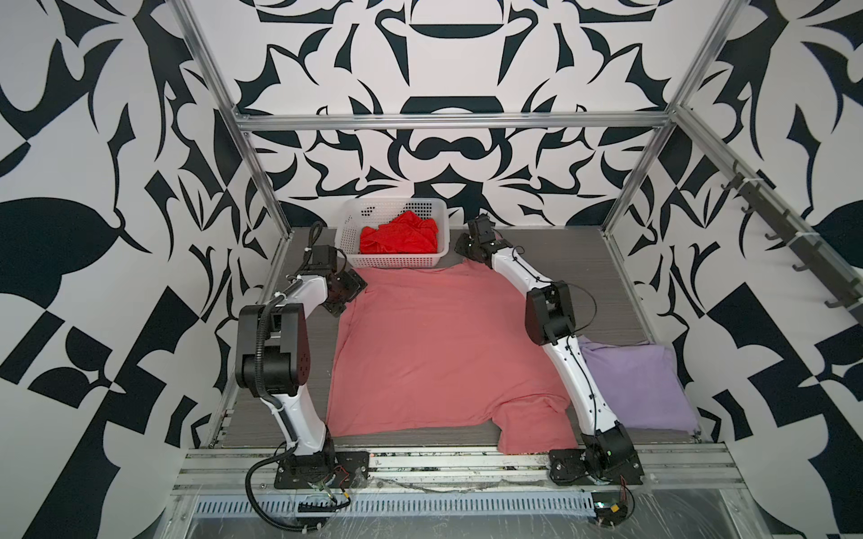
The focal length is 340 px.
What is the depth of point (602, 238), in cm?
123.8
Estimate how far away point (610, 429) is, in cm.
67.3
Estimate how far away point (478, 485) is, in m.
0.74
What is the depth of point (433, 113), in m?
0.95
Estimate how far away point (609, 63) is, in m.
0.86
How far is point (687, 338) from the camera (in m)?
0.90
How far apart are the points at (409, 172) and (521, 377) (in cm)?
70.0
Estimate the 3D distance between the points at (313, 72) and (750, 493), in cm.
139.2
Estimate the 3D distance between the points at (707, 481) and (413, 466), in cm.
63.9
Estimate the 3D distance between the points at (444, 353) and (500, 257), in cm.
30.4
